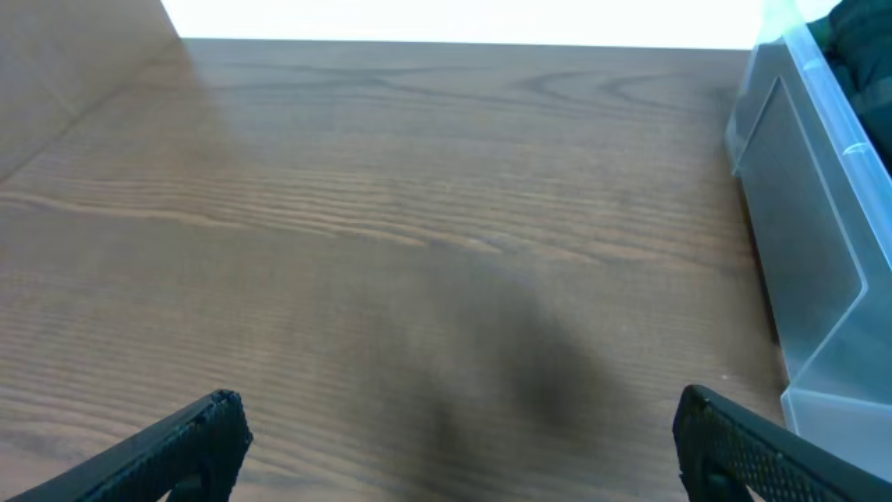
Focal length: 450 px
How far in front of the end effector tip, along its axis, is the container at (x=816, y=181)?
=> 17.4 centimeters
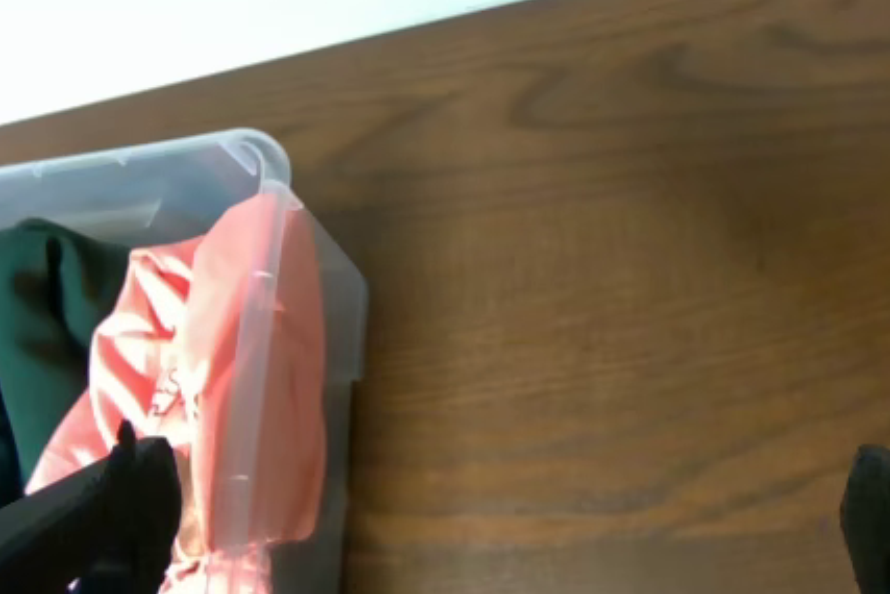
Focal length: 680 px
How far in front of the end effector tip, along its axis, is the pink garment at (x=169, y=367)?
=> 18.2 centimeters
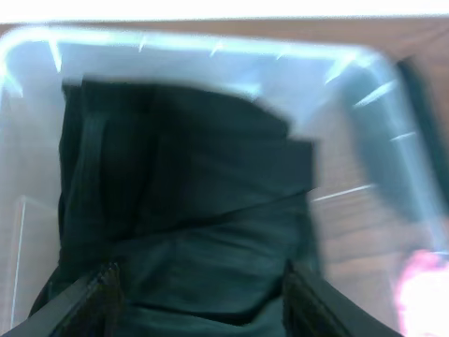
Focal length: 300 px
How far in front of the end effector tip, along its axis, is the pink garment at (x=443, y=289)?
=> 15.4 centimeters
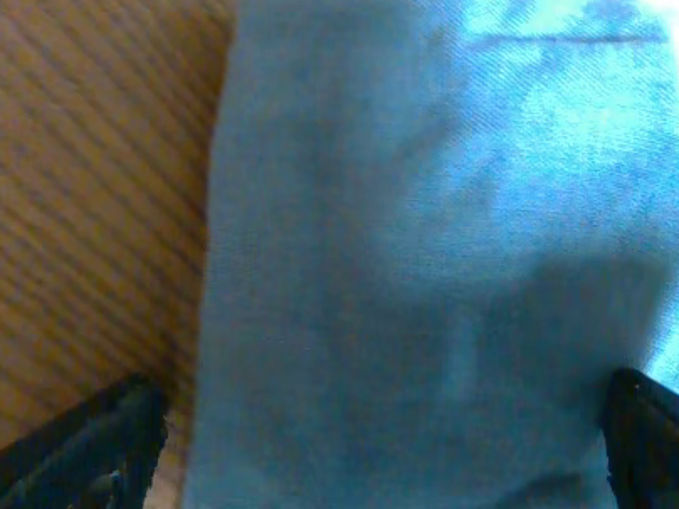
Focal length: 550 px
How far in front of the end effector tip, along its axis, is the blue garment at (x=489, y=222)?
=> 1.1 centimeters
